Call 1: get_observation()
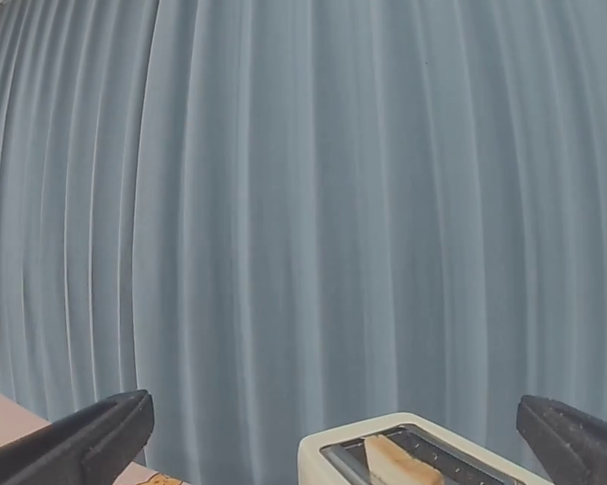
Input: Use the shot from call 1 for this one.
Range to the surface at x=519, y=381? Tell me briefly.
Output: Around 76.0 centimeters.
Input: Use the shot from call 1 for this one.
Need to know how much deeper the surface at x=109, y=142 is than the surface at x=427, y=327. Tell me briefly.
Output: Approximately 47.3 centimeters.
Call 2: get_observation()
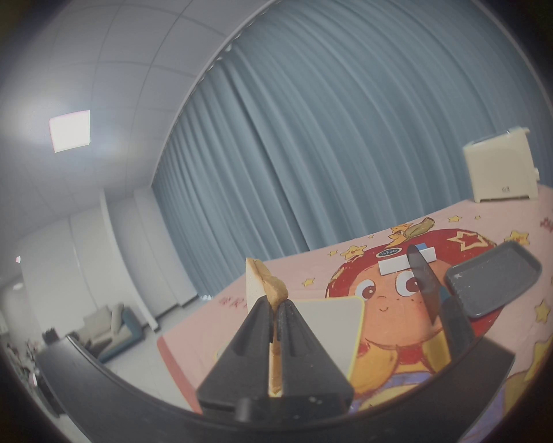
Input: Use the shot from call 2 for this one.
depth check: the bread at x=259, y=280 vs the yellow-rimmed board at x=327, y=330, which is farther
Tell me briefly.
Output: The yellow-rimmed board lies farther out.
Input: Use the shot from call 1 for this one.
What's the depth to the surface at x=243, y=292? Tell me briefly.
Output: Somewhere near 103.3 centimeters.
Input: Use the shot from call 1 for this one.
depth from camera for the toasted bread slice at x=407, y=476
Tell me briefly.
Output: Around 22.5 centimeters.
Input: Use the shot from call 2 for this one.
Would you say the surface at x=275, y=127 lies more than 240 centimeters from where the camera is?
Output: No
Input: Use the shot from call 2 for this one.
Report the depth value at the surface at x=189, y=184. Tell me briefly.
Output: Looks like 188.6 centimeters.
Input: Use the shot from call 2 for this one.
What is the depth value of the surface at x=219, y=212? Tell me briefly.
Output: Around 166.6 centimeters.
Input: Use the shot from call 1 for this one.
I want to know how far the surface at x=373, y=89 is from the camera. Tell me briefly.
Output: It's about 91.0 centimeters away.
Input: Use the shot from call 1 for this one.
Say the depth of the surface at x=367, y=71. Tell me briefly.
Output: It's 91.9 centimeters away.
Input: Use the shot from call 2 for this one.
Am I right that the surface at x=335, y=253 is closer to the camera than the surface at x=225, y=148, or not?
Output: Yes
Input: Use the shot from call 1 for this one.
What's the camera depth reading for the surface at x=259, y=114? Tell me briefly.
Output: I'd estimate 103.8 centimeters.
